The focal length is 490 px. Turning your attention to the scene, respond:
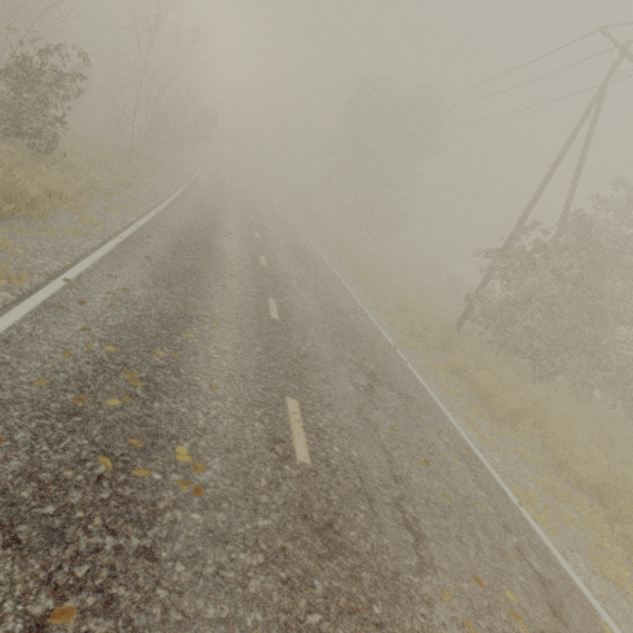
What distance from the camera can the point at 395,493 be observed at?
5.78 metres

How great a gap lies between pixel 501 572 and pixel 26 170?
43.3 feet

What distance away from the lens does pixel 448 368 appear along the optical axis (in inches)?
543

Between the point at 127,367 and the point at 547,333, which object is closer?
the point at 127,367

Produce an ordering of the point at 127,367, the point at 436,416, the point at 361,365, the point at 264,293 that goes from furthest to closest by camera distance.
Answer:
the point at 264,293, the point at 361,365, the point at 436,416, the point at 127,367

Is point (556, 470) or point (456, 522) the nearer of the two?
point (456, 522)

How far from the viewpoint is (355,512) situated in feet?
16.7

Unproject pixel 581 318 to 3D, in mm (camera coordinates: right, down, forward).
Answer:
(8940, 47, 16401)

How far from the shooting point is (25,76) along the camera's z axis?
13784 mm

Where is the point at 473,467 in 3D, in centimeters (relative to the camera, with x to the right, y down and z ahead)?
(247, 236, 771)

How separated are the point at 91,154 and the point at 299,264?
9.78 meters

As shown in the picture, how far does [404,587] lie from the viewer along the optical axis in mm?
4349

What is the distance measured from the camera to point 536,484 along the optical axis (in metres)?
8.74

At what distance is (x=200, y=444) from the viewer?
16.6ft

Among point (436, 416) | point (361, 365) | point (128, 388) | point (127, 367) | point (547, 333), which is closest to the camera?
point (128, 388)

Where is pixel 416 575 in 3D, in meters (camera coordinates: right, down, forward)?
(0.93, 2.39, 4.58)

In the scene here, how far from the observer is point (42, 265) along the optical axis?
8277 mm

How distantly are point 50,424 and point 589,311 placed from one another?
1558 centimetres

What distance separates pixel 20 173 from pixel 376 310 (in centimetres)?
1133

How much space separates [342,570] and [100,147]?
2630 centimetres

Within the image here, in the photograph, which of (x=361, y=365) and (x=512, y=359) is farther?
(x=512, y=359)

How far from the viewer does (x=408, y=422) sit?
26.8ft
